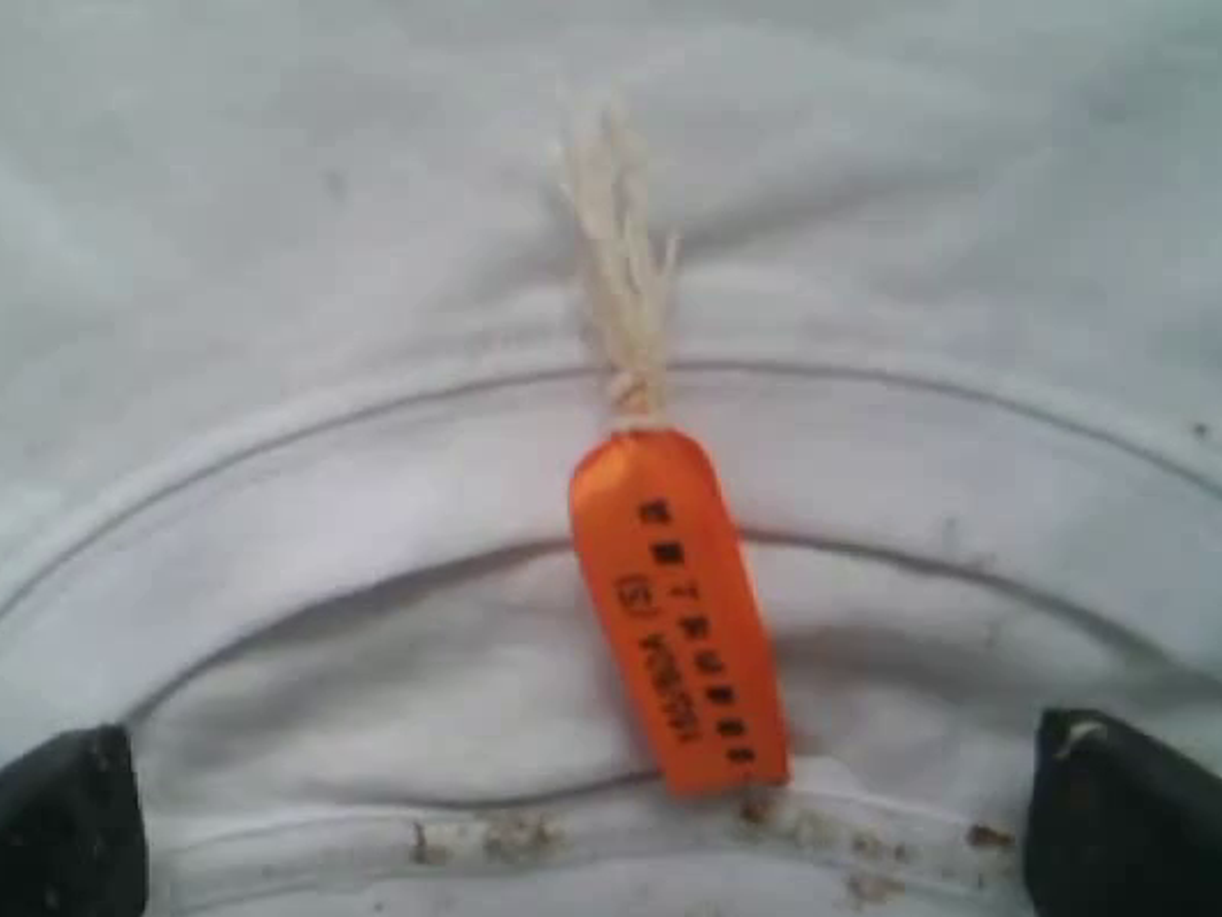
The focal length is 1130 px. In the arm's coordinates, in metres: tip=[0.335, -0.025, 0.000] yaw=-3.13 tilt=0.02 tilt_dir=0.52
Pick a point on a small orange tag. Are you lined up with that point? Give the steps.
Small orange tag: at (678, 610)
Spot straight below the gripper: (586, 763)
Offset right in the picture ≈ 0.009 m
Offset up in the picture ≈ 0.024 m
Picture right, in the arm's axes = (cos(yaw), sin(yaw)) = (cos(-3.13), sin(-3.13)) = (-1.000, -0.012)
Picture up, in the arm's axes = (-sin(yaw), cos(yaw)) = (0.012, -1.000)
Move = offset right * picture right + offset up * picture up = 0.009 * (-1.000, -0.012) + 0.024 * (0.012, -1.000) = (-0.009, -0.024) m
Target = tip + move = (0.335, -0.025) + (-0.009, -0.024) = (0.326, -0.049) m
Distance to move = sqrt((-0.009)^2 + (-0.024)^2) = 0.026 m
Lined up (within 0.02 m)? 0.026 >= 0.02, so no
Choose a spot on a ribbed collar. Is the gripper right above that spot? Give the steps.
Ribbed collar: at (414, 865)
Spot straight below the gripper: (586, 763)
Offset right in the picture ≈ -0.020 m
Offset up in the picture ≈ -0.016 m
Picture right, in the arm's axes = (cos(yaw), sin(yaw)) = (cos(-3.13), sin(-3.13)) = (-1.000, -0.012)
Picture up, in the arm's axes = (-sin(yaw), cos(yaw)) = (0.012, -1.000)
Move = offset right * picture right + offset up * picture up = -0.020 * (-1.000, -0.012) + (-0.016) * (0.012, -1.000) = (0.020, 0.016) m
Target = tip + move = (0.335, -0.025) + (0.020, 0.016) = (0.355, -0.009) m
Distance to move = sqrt(0.020^2 + 0.016^2) = 0.026 m
Lined up (within 0.02 m)? 0.026 >= 0.02, so no
